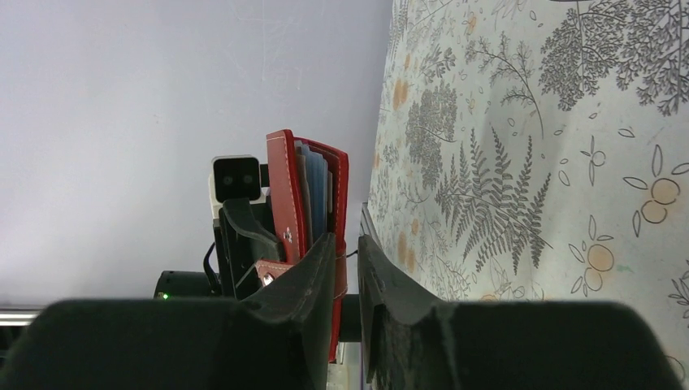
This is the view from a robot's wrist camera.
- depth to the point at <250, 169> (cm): 32.7
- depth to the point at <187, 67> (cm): 62.0
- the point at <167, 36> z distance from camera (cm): 59.9
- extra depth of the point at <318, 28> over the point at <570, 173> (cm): 44.9
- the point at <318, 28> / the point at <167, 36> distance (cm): 25.9
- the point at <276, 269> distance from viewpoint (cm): 19.3
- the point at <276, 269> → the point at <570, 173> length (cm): 15.5
